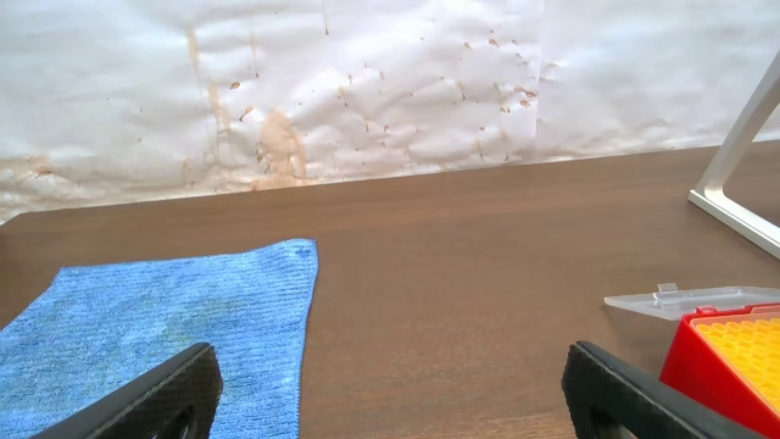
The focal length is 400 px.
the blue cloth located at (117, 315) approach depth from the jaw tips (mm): 215
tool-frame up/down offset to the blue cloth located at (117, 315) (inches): down by 7.1
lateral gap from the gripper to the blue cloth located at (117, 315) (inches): left by 10.8
